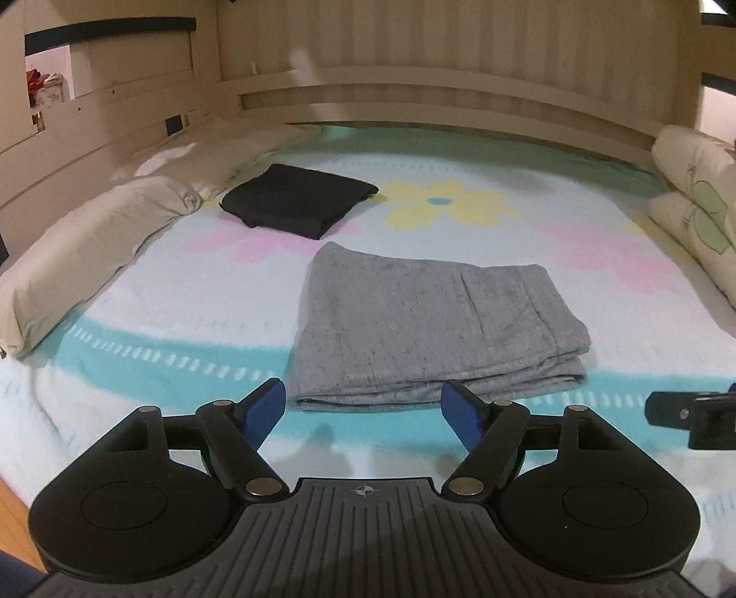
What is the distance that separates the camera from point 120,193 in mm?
492

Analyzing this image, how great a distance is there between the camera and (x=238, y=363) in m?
0.342

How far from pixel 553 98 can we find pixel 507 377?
3.508 ft

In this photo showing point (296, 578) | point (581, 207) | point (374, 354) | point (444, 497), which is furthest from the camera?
point (581, 207)

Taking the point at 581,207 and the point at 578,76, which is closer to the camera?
the point at 581,207

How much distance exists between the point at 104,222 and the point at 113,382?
310 mm

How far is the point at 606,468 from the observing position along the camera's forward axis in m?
0.060

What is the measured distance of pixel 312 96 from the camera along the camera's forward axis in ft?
3.273

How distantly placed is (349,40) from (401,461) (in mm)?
1241

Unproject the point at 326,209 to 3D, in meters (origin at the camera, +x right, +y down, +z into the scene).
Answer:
(-0.079, -0.171, 0.557)

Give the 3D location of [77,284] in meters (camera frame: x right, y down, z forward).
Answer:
(-0.464, -0.044, 0.396)

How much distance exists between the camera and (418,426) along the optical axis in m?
0.283

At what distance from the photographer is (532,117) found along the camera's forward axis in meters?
0.932

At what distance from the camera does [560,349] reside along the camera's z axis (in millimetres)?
280

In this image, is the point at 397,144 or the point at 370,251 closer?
the point at 370,251

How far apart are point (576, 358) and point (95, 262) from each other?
0.674 metres

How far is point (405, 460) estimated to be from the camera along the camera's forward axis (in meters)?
0.259
